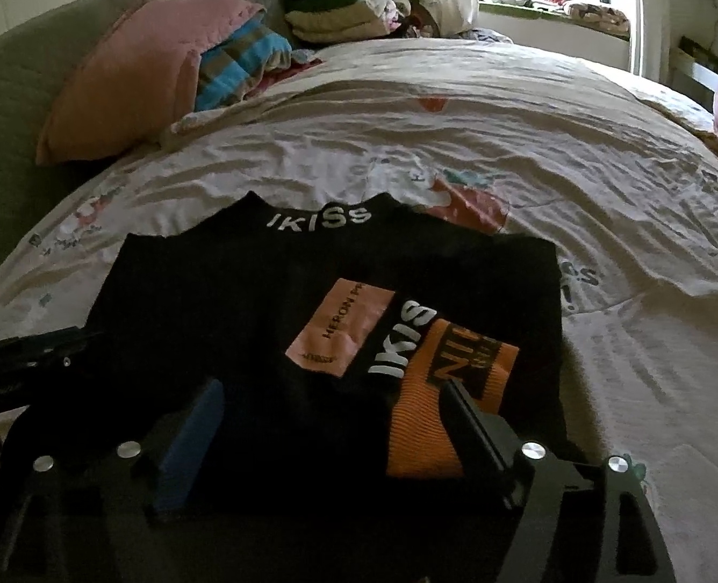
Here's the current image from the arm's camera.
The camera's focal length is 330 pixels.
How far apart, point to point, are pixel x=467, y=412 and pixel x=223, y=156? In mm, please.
477
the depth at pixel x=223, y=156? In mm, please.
435
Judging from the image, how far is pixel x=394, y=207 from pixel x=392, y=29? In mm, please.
1614
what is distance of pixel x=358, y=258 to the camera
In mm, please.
239
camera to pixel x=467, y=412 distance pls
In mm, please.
97
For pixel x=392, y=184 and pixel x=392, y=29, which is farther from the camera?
pixel x=392, y=29
